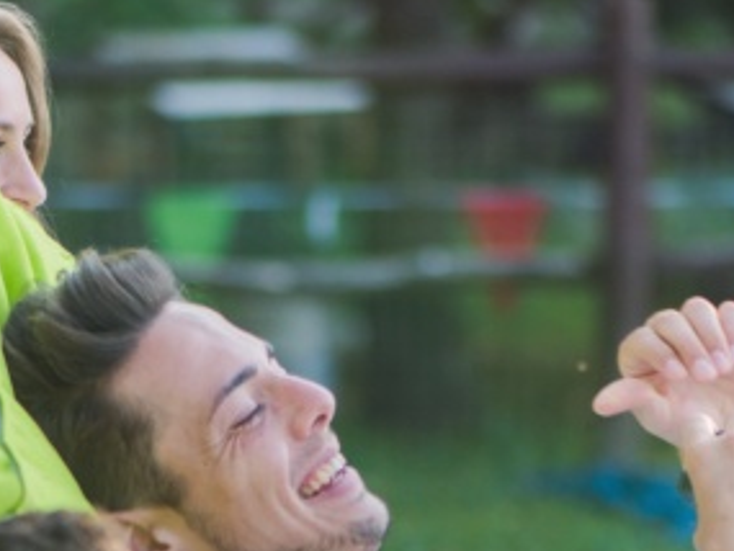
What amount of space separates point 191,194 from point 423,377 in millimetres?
1329

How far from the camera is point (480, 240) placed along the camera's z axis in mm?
21193

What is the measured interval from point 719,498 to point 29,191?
193 centimetres

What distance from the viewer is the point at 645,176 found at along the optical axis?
65.5ft

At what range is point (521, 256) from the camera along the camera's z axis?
21.1 m

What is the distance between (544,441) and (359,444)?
0.72 meters

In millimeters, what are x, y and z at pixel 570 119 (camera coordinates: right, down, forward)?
(802, -614, 21389)

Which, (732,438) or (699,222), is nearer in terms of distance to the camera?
(732,438)

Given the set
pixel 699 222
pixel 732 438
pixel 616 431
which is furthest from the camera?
pixel 699 222

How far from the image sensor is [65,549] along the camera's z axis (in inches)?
166

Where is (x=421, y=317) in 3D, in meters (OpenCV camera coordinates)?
(0.21, 0.17, 21.30)

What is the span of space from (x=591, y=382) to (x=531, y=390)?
21.4 inches

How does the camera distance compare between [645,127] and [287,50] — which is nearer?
[645,127]

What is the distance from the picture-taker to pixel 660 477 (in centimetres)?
1878

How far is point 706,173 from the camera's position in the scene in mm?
22967

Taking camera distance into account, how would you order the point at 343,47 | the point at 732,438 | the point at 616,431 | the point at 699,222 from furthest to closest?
the point at 343,47
the point at 699,222
the point at 616,431
the point at 732,438

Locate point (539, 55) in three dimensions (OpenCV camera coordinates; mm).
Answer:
(650, -830, 20453)

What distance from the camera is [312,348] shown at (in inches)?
840

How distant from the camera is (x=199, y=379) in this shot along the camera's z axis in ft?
18.1

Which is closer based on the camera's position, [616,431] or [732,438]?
[732,438]

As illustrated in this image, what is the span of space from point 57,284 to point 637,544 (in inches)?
412

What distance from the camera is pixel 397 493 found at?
18.9m

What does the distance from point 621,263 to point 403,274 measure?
4.51 ft
